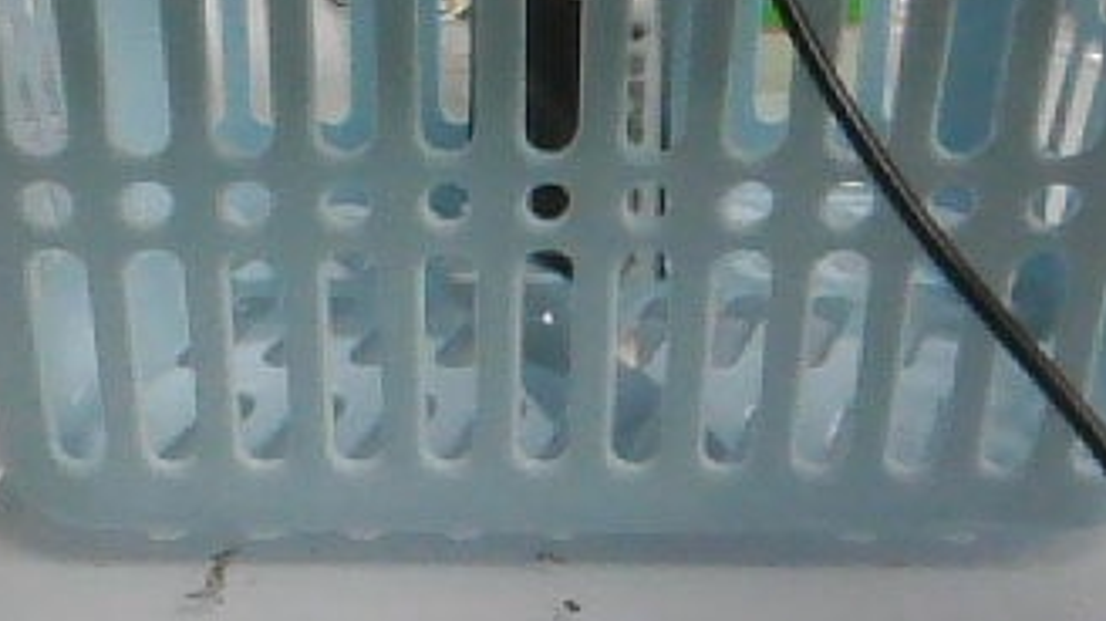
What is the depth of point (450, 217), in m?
0.32
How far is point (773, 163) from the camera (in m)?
0.31
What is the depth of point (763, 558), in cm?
36.0
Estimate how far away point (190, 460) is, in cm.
34.3
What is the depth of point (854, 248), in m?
0.32
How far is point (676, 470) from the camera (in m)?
0.34
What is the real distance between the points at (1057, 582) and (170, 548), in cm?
19.1
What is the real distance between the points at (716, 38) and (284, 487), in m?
0.13
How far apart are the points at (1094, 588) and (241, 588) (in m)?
0.18
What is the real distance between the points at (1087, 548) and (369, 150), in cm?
18.4
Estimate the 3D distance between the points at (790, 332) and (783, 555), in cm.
6.4
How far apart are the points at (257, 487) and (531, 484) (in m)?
0.06
